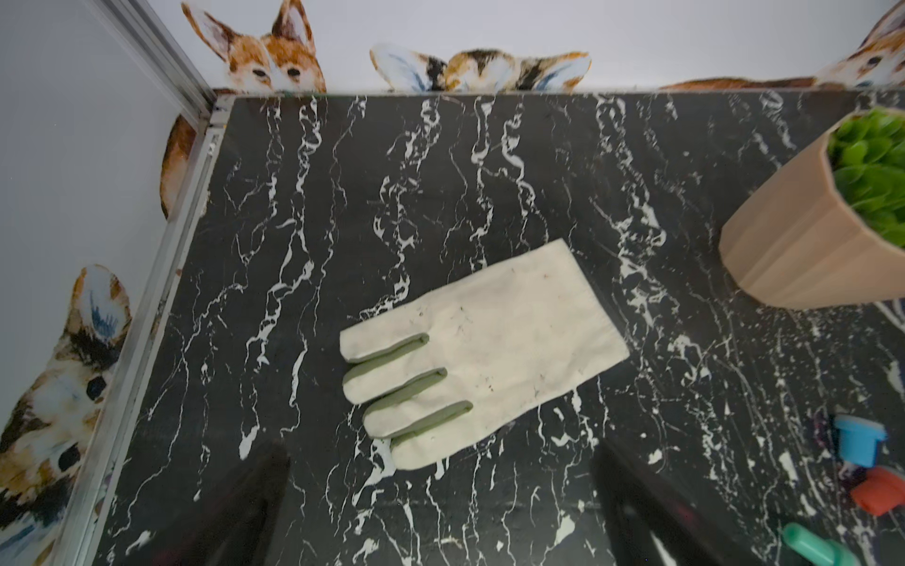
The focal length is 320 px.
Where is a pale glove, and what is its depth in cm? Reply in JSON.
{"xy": [489, 343], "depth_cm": 30.3}
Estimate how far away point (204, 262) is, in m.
0.348
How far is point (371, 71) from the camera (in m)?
0.437
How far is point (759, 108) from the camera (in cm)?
41.5
